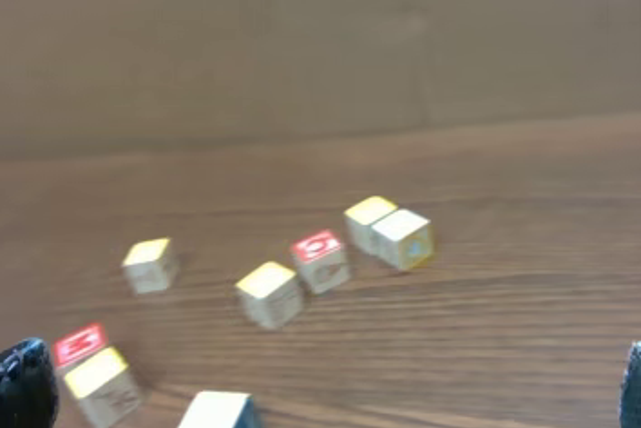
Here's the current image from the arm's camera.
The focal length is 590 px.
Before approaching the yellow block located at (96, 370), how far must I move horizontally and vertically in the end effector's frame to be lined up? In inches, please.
left 5.8, down 7.7
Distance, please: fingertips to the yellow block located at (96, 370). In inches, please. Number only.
12.4
